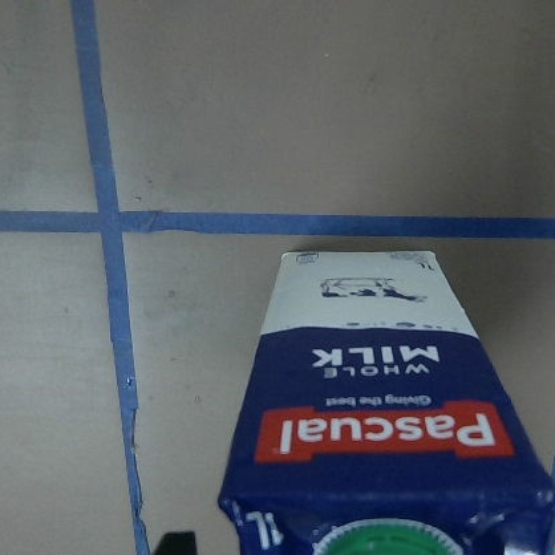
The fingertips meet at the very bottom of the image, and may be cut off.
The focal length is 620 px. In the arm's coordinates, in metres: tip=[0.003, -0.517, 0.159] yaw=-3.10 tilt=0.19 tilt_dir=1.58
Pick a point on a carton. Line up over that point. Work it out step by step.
Carton: pixel (389, 497)
Spot straight below the gripper: (359, 335)
Offset right in the image: about 0.000 m
Offset up in the image: about 0.030 m (measured parallel to the ground, though from here the point appears below the landing spot)
Image right, in the arm's axes = (cos(yaw), sin(yaw)) = (cos(-3.10), sin(-3.10)) = (-0.999, -0.042)
Image up, in the arm's axes = (-sin(yaw), cos(yaw)) = (0.042, -0.999)
Move = offset right * image right + offset up * image up = 0.000 * (-0.999, -0.042) + 0.030 * (0.042, -0.999) = (0.001, -0.030) m
Goal = tip + move = (0.003, -0.517) + (0.001, -0.030) = (0.004, -0.547) m
Length of the move = sqrt(0.001^2 + (-0.030)^2) = 0.030 m
Already lined up (within 0.02 m)? 0.030 >= 0.02, so no
